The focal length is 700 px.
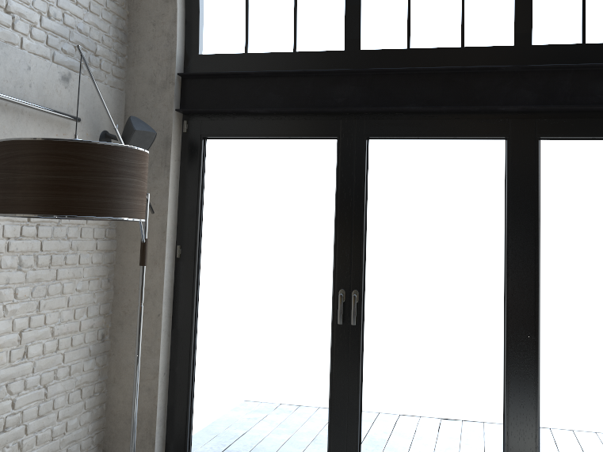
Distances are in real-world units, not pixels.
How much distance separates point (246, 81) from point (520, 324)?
2.21m

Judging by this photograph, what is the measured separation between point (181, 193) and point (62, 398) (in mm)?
1389

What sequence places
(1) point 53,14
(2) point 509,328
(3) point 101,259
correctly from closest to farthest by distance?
1. (1) point 53,14
2. (2) point 509,328
3. (3) point 101,259

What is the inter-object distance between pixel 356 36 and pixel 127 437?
2.84m

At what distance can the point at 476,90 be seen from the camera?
4.04 meters

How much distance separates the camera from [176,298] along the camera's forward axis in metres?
4.53

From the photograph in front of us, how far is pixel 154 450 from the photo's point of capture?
4.39 metres

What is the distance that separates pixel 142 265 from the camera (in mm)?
4039

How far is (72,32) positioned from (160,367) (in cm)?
206

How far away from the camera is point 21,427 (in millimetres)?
3663

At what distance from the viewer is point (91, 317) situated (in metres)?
4.26

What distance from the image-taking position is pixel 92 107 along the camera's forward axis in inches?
162

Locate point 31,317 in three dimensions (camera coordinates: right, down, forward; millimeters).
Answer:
(-1386, 462, 3684)

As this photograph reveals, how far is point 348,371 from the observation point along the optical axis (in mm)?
4237

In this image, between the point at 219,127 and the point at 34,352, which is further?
the point at 219,127

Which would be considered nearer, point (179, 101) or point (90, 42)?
point (90, 42)

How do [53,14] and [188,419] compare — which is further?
[188,419]

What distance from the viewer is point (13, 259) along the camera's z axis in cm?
352

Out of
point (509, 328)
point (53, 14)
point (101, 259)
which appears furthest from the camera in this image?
point (101, 259)

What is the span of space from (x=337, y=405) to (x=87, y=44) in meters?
2.58

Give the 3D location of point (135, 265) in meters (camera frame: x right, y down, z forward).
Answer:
(-1.04, 0.24, 4.45)

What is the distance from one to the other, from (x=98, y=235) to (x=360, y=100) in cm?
178

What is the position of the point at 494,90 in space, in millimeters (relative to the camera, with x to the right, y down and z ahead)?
(1124, -790, 4018)
